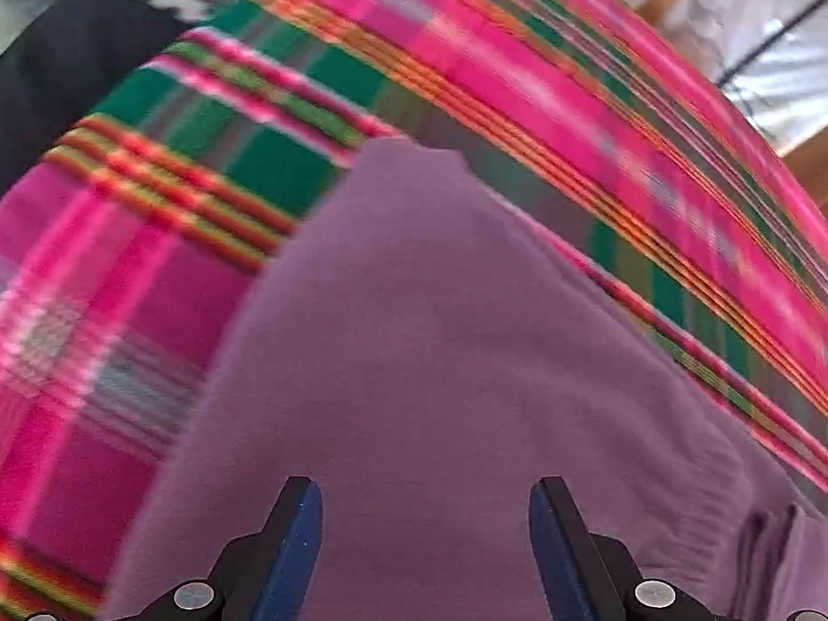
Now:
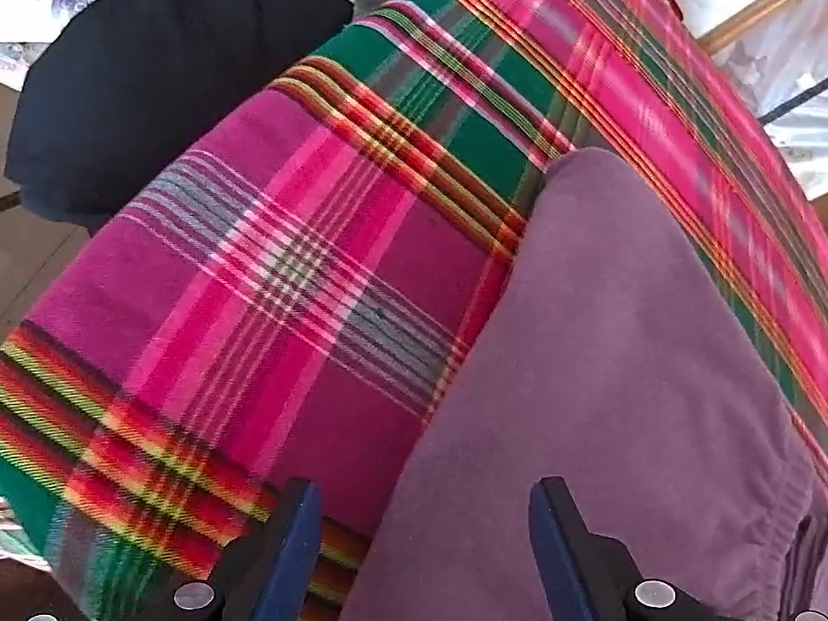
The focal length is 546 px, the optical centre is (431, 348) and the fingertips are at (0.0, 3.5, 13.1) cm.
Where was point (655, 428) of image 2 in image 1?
[473, 444]
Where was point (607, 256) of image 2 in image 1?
[387, 261]
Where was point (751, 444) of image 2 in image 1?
[630, 447]
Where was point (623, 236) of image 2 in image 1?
[412, 234]
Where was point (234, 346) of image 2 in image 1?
out of view
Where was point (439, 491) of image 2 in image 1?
[170, 543]
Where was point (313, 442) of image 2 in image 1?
[61, 504]
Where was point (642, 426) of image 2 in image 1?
[453, 444]
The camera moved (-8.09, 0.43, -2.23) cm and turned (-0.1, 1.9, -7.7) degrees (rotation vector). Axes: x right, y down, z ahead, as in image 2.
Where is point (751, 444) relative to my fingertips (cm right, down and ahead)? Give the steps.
Match in image 1: (630, 447)
Lens distortion: too large to triangulate
Estimated depth ≈ 21.1 cm
Right of the camera ≈ 14.3 cm
Down from the camera ≈ 4.3 cm
From the fingertips = (right, down, depth) - fingertips = (14.3, 4.3, 21.1) - (0.0, 3.5, 13.1) = (14.3, 0.8, 8.0) cm
Between the fingers? no
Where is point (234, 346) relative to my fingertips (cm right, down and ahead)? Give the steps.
Match in image 1: out of view, so can't triangulate
Estimated depth ≈ 13.7 cm
Right of the camera ≈ -5.2 cm
Down from the camera ≈ -0.1 cm
From the fingertips = (right, down, depth) - fingertips = (-5.2, -0.1, 13.7) - (0.0, 3.5, 13.1) = (-5.2, -3.6, 0.6) cm
Between the fingers? no
